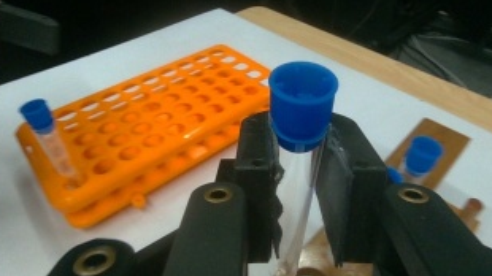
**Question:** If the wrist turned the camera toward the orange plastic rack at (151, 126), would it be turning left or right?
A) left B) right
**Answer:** A

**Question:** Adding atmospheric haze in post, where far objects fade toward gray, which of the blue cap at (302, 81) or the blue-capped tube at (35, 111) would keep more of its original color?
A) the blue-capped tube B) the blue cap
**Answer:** B

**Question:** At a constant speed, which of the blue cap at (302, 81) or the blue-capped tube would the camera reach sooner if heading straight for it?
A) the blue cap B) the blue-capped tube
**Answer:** A

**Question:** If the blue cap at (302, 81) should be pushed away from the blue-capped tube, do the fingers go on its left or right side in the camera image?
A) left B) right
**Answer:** A

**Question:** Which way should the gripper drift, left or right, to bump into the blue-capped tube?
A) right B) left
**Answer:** B

